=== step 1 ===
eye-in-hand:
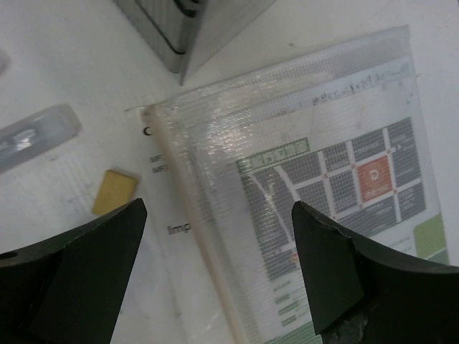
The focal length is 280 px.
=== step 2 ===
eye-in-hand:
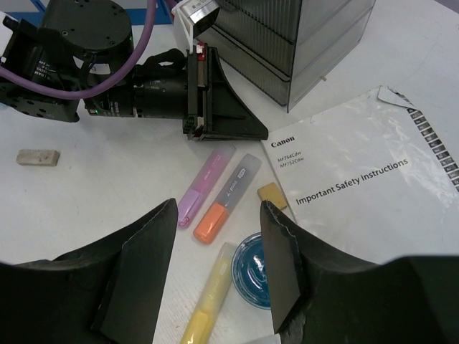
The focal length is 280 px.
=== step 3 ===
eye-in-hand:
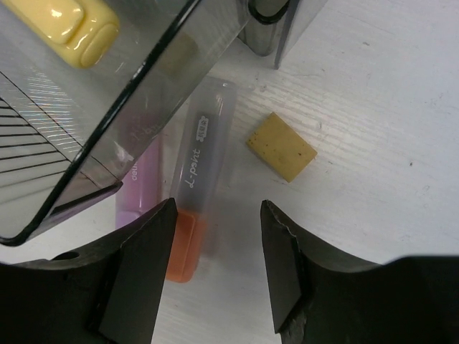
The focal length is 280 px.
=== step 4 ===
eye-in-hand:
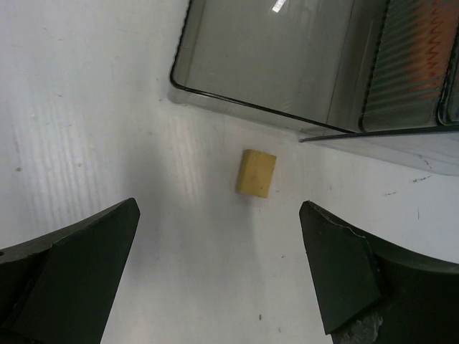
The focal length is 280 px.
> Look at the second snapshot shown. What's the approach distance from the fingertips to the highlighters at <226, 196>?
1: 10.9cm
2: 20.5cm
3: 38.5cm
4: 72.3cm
1
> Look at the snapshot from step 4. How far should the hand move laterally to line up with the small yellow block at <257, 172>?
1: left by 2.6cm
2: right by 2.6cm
2
